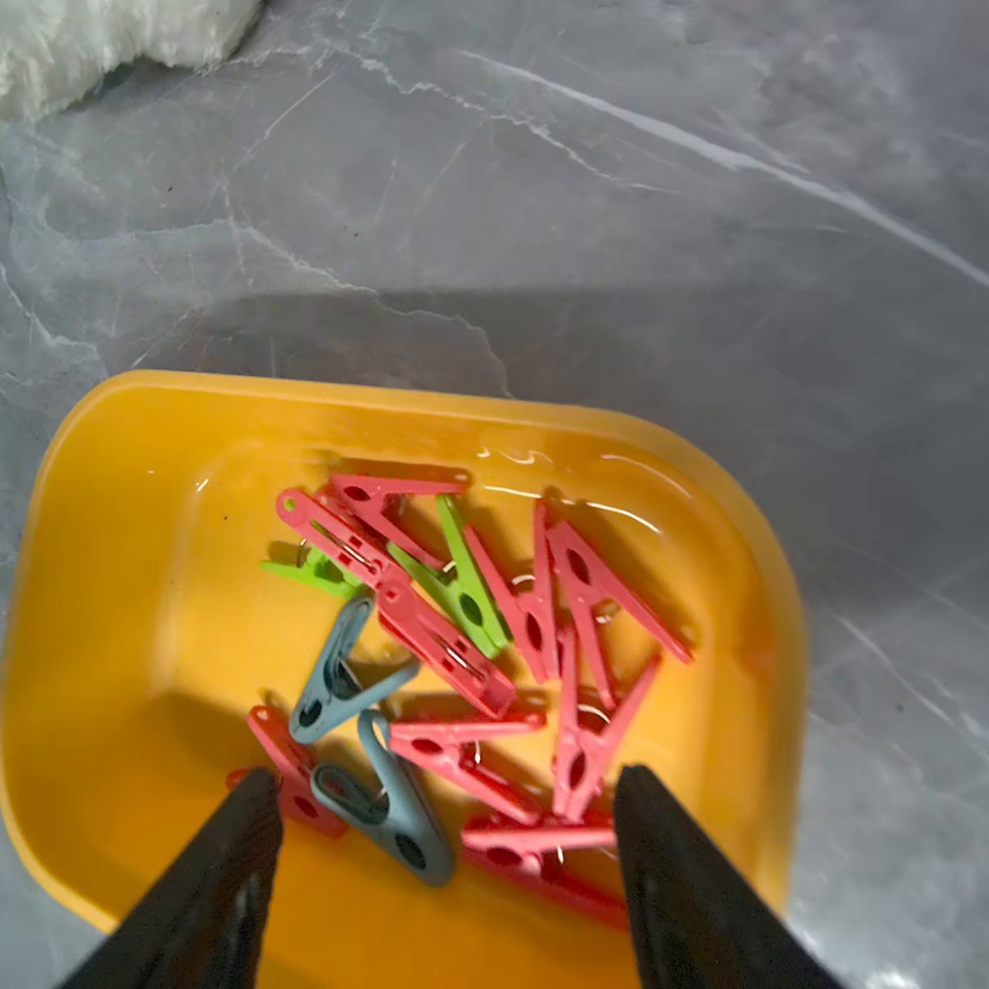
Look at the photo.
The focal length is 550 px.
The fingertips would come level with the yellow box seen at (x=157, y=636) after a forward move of 12.7cm.
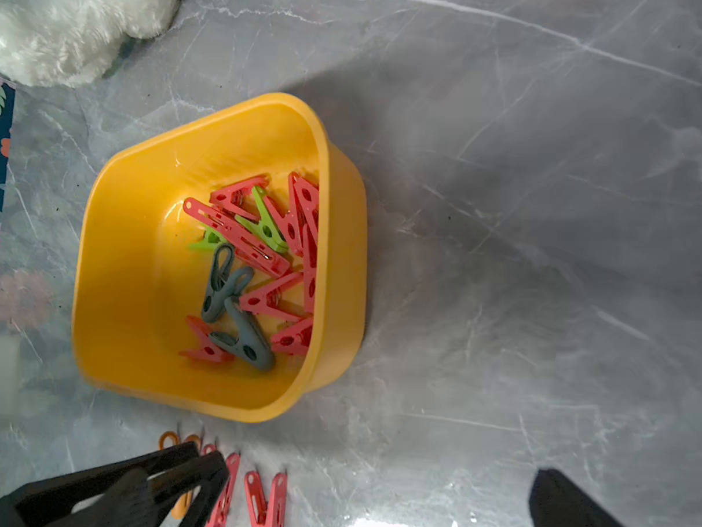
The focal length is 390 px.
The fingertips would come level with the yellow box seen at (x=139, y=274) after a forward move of 23.4cm.
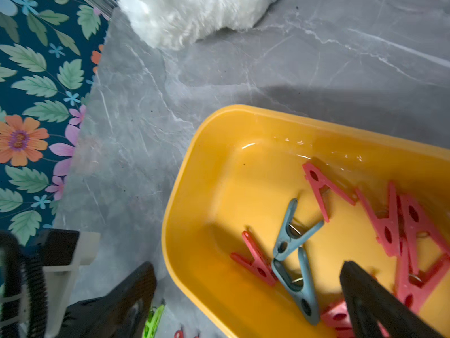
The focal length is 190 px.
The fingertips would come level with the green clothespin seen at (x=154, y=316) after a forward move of 7.6cm.
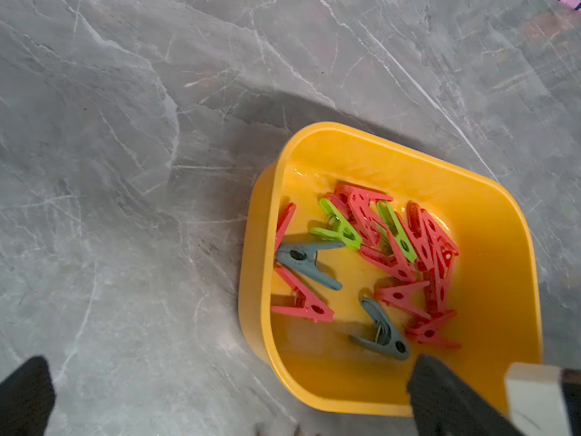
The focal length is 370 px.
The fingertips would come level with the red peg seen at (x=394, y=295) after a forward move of 16.8cm.
